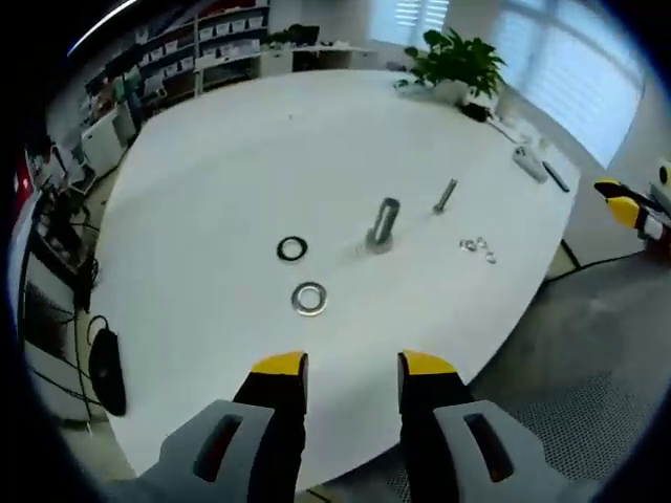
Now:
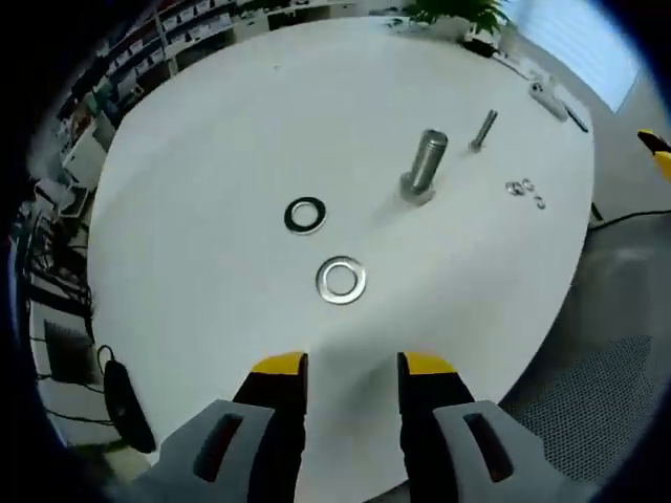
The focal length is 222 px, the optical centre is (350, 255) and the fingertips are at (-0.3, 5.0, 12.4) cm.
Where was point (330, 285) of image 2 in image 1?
[302, 302]
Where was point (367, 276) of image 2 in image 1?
[328, 299]
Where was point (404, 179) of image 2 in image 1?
[369, 232]
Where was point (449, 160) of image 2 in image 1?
[410, 221]
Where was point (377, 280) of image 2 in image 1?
[336, 303]
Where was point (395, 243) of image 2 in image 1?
[355, 279]
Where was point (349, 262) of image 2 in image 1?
[317, 287]
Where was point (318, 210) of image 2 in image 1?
[302, 247]
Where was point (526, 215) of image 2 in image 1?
[475, 269]
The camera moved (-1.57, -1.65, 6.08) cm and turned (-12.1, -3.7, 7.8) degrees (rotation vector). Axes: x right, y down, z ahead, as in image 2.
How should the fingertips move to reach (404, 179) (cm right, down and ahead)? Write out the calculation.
In image 1: (369, 232)
Lens distortion: too large to triangulate
Depth by eye ≈ 18.1 cm
Right of the camera ≈ 4.6 cm
Down from the camera ≈ -6.6 cm
Offset = (right, down, depth) - fingertips = (4.6, -6.6, 18.1) - (-0.3, 5.0, 12.4) = (4.9, -11.6, 5.7) cm
Between the fingers? no
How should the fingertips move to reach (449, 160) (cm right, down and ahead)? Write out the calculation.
In image 1: (410, 221)
Lens distortion: too large to triangulate
Depth by eye ≈ 20.7 cm
Right of the camera ≈ 10.6 cm
Down from the camera ≈ -10.2 cm
Offset = (right, down, depth) - fingertips = (10.6, -10.2, 20.7) - (-0.3, 5.0, 12.4) = (10.9, -15.2, 8.3) cm
Between the fingers? no
